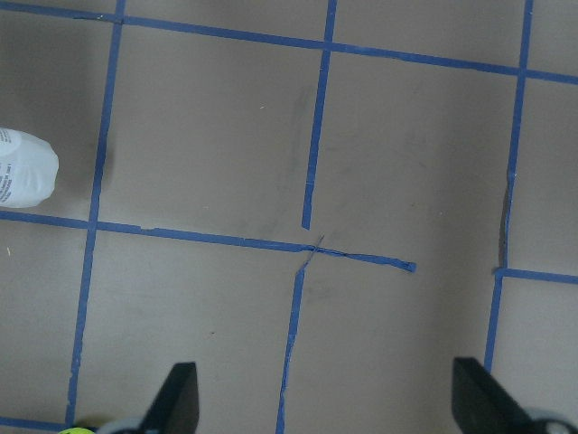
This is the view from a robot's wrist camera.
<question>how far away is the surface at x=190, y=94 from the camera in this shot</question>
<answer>Maybe 48.3 cm.</answer>
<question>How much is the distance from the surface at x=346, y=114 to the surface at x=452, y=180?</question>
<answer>Estimated: 14.8 cm.</answer>
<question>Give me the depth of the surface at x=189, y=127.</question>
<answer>It's about 48.3 cm away.</answer>
